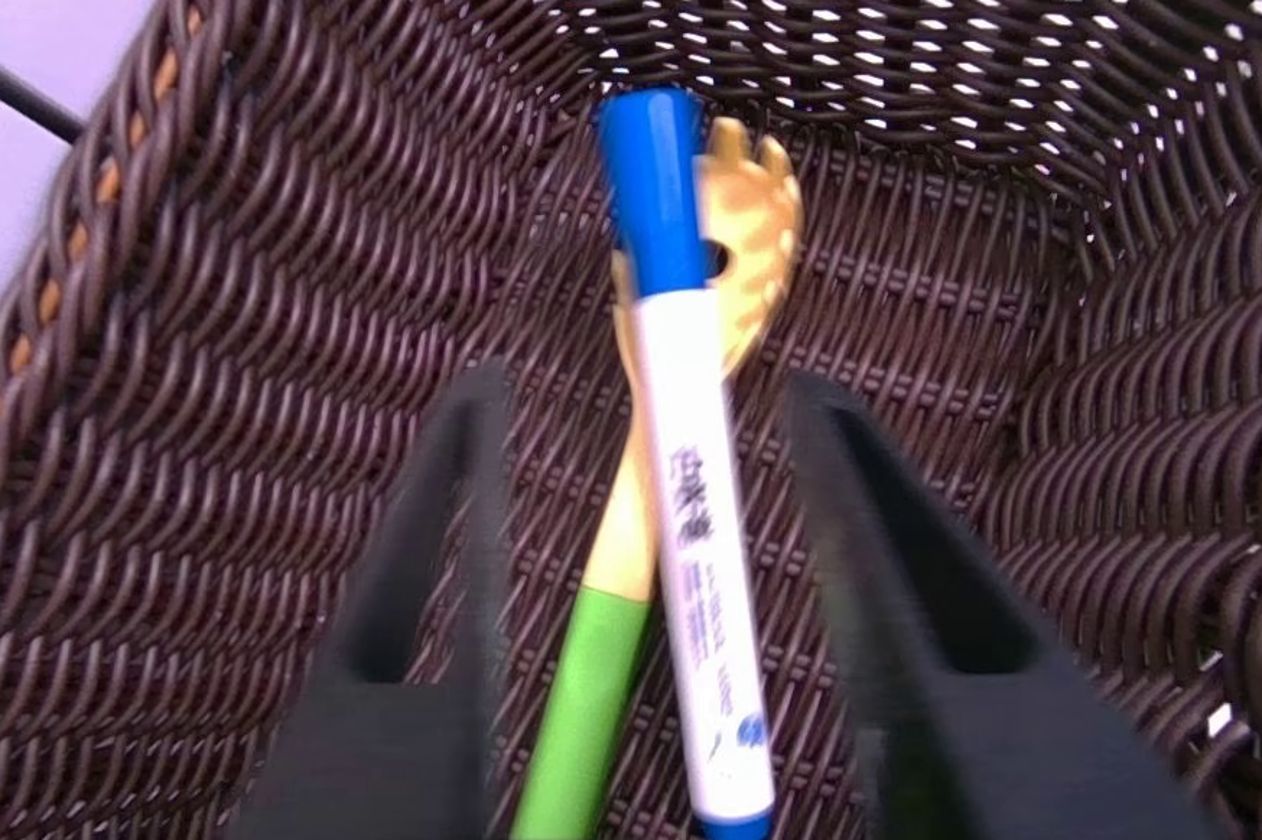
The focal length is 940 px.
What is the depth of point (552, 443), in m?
0.221
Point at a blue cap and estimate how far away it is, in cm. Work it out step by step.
Location: (650, 117)
Endpoints: (648, 91), (657, 293)
Span in pixels = sqrt((657 - 648)^2 + (293 - 91)^2) = 202 px
Physical span ≈ 3.7 cm
Depth = focal length * physical span / span in pixels = 940 * 3.7 / 202 = 17.2 cm
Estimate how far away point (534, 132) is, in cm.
23.5
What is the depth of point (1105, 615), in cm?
14.2
